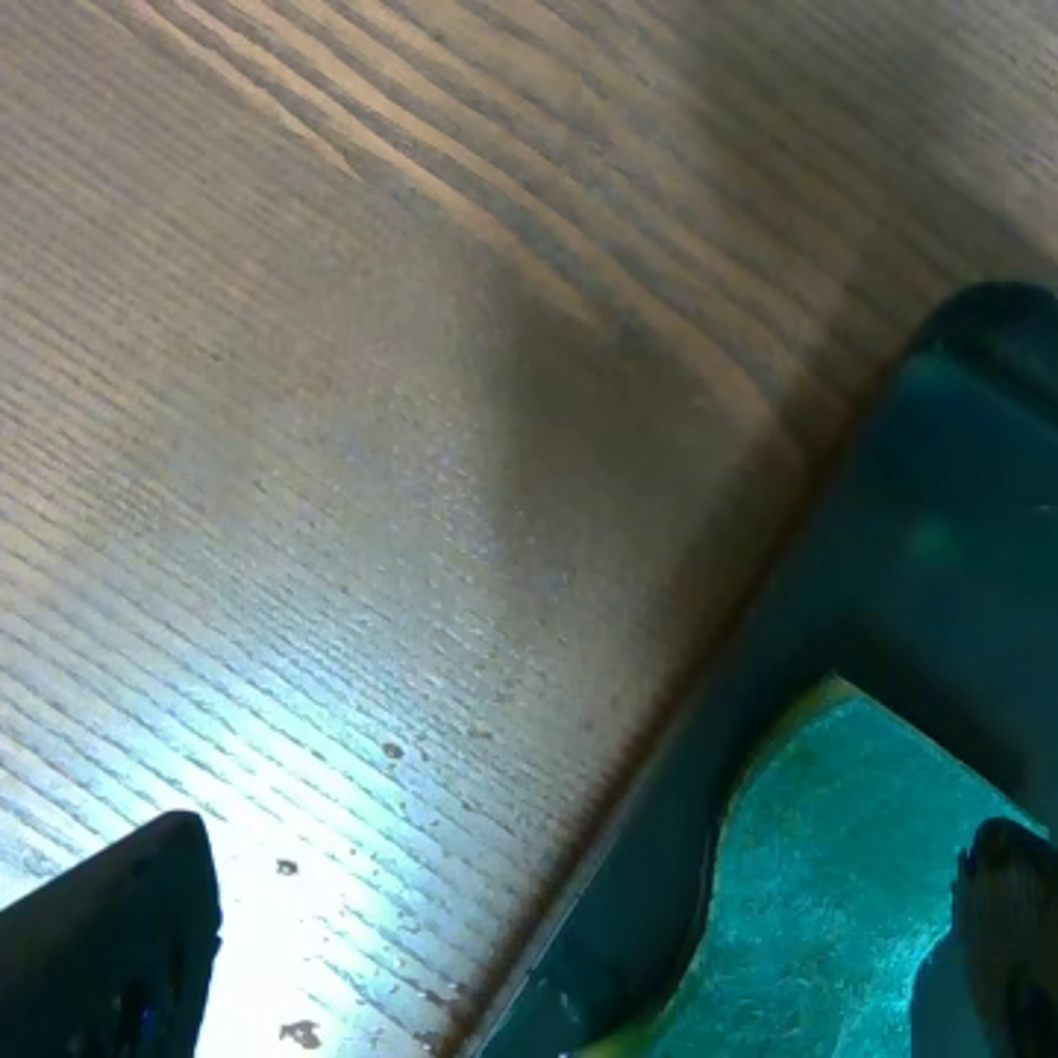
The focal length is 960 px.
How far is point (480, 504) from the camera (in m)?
0.244
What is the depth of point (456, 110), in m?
0.246
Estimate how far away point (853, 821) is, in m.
0.223
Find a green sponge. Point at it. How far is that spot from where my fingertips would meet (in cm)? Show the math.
Where the fingertips would meet: pixel (578, 868), depth ≈ 9.5 cm
Green sponge: pixel (859, 809), depth ≈ 22.3 cm
Forward = object depth - fingertip depth = 22.3 - 9.5 = 12.8 cm
Right of the fingertips ≈ 6.4 cm
Down from the fingertips ≈ 3.1 cm
Total distance = √(forward² + right² + down²) = √(12.8² + 6.4² + 3.1²) = 14.6 cm
